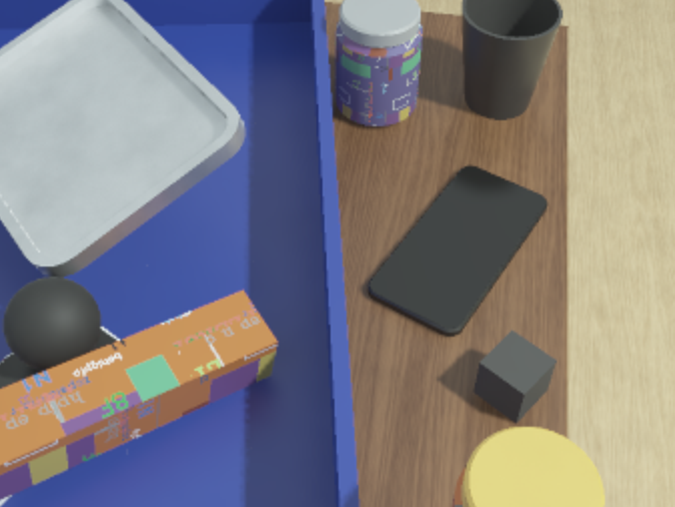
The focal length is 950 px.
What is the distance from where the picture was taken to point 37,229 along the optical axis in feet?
2.052

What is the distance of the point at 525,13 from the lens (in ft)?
2.533

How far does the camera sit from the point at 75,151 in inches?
25.85

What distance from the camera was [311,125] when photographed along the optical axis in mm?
777

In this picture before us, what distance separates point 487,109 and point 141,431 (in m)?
0.390

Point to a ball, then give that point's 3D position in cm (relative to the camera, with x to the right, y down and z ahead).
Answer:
(51, 323), at (-17.1, 4.2, 56.9)

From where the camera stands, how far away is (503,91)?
2.486 ft

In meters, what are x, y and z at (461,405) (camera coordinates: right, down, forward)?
(0.080, 0.097, 0.607)

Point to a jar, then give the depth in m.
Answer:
[377,57], 0.720 m

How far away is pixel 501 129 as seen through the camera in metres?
0.779

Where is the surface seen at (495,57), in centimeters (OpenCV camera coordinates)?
(12.3, -15.2, 72.9)

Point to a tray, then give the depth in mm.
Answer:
[85,129], 666 mm

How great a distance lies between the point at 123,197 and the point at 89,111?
0.092 metres

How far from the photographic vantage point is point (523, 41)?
712mm

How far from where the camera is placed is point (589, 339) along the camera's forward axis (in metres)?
1.541

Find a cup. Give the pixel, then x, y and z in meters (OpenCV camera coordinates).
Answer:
(501, 59), at (0.127, -0.150, 0.729)
